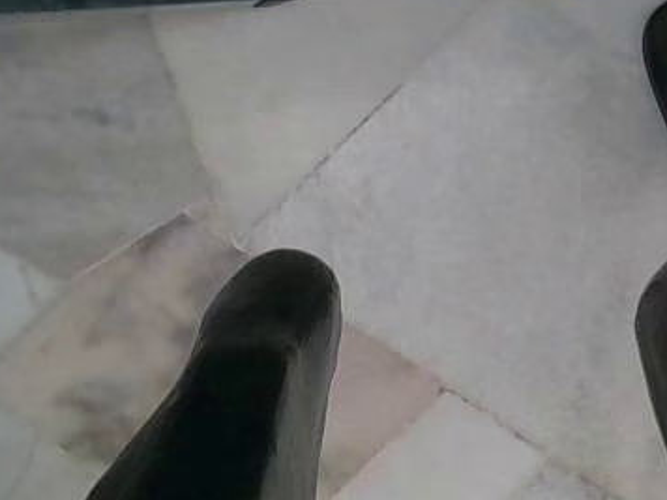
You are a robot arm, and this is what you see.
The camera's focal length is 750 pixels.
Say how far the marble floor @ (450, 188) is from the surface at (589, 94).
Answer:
13.3 centimeters
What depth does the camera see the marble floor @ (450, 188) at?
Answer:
60.9 centimeters
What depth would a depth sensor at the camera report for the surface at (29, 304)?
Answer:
76.0 centimeters
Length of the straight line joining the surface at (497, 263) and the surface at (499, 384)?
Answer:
10.7 centimeters
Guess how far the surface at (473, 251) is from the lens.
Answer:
61.3 centimeters
